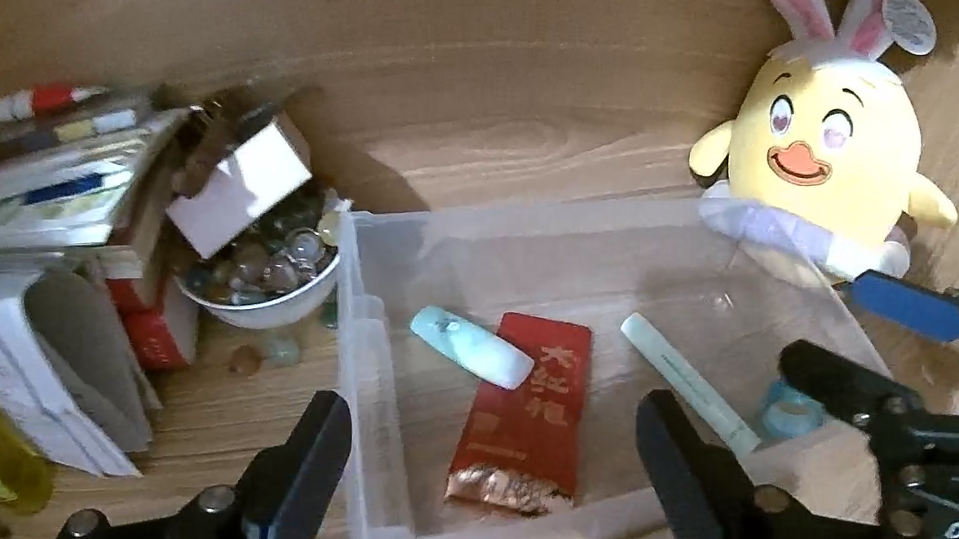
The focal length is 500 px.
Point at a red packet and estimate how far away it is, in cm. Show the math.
Pixel: (532, 412)
Edge pixels: (471, 406), (579, 426)
Span in pixels = √((579 - 471)² + (426 - 406)²) = 110 px
True span ≈ 5.4 cm
Depth = focal length · true span / span in pixels = 500 · 5.4 / 110 = 24.5 cm
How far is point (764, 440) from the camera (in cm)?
24.9
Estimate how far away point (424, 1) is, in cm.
25.4
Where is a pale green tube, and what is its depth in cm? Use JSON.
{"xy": [690, 387], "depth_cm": 25.9}
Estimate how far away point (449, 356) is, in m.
0.264
